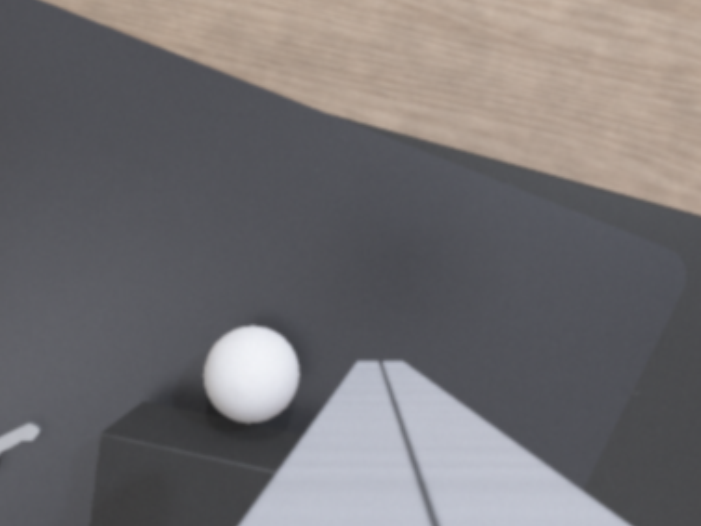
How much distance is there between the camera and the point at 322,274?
9.75 inches

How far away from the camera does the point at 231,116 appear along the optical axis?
24.5 centimetres

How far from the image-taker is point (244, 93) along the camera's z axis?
9.58 inches

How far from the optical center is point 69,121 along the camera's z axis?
25.0 cm

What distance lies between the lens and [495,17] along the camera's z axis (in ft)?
3.139

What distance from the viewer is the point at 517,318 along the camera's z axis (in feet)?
0.797

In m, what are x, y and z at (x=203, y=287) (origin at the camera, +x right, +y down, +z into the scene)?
(-0.068, 0.011, 0.252)

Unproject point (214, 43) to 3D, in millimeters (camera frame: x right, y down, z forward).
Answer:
(-249, -401, 995)

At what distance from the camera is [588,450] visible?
0.246m

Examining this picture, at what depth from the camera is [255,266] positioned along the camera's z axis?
0.819ft
